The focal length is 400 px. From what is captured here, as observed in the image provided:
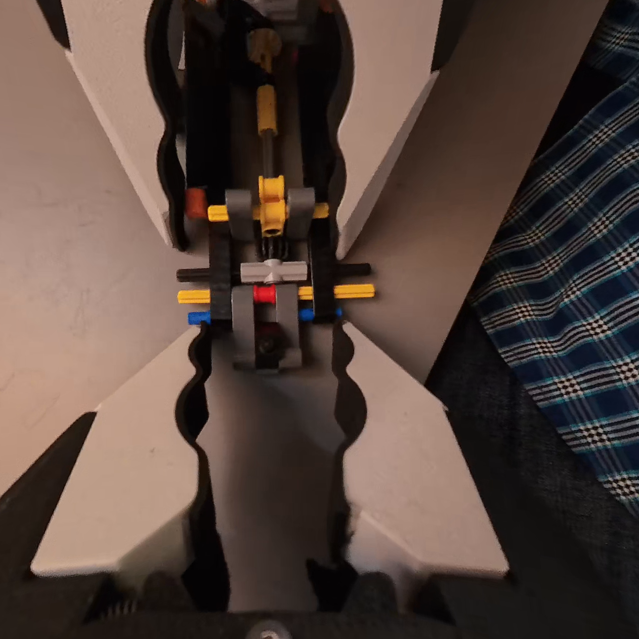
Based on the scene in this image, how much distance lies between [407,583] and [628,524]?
0.14 metres

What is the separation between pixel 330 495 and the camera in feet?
0.49

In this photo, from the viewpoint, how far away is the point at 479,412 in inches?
6.97

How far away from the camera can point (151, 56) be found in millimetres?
101

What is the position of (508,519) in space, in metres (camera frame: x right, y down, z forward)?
(0.032, 0.035, 0.069)

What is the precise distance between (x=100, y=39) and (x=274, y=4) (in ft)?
0.30

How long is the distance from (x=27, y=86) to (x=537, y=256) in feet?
0.76

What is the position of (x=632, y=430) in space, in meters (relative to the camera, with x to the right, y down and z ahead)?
(0.115, 0.043, 0.161)

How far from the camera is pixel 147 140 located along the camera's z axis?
0.11m

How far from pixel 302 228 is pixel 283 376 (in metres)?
0.05

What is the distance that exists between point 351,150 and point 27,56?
0.464ft

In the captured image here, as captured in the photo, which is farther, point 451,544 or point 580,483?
point 580,483

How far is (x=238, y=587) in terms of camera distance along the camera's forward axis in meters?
0.14

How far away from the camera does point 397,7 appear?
0.10 meters

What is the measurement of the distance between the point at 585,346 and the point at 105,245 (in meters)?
0.20

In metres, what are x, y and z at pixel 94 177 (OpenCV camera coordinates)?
(-0.089, -0.054, 0.155)

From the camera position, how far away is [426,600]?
0.194ft

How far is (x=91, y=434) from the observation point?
0.254ft

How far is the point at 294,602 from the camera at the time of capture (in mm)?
141
